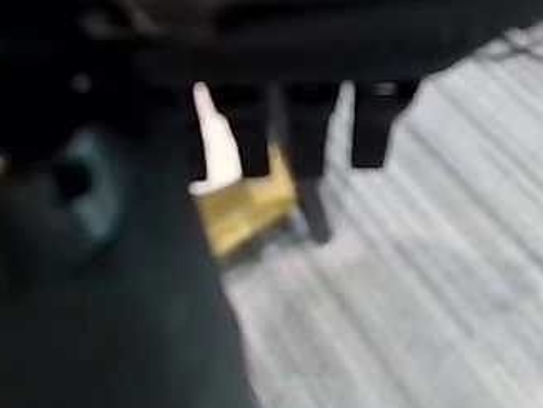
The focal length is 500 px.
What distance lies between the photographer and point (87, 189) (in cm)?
7.0

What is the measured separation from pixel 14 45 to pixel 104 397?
0.179 ft

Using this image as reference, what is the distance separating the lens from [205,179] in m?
0.102

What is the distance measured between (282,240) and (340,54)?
0.571 metres

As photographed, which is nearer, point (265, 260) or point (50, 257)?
point (50, 257)

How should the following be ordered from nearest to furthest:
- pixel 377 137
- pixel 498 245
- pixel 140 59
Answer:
pixel 140 59 < pixel 377 137 < pixel 498 245

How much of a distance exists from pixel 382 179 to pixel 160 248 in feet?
1.881

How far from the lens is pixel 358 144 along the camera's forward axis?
0.120 meters

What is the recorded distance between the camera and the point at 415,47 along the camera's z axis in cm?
6.2

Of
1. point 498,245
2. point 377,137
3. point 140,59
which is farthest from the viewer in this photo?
point 498,245

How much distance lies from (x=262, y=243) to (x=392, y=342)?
197 mm

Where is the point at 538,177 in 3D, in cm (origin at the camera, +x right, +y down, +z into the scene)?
(32.3, -3.2, 58.1)

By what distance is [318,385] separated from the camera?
1.809 feet

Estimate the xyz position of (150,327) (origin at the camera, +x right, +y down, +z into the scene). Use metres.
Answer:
(-0.019, 0.019, 0.082)

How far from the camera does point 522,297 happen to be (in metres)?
0.534

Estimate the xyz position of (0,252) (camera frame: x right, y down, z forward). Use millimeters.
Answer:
(-34, 6, 67)

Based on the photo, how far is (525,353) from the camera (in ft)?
1.684

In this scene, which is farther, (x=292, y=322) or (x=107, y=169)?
(x=292, y=322)

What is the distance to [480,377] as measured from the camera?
1.692 feet

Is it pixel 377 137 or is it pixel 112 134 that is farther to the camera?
pixel 377 137

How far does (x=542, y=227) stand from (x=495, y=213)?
0.052m

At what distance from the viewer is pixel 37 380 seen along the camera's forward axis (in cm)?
8.0

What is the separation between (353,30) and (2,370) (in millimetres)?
70
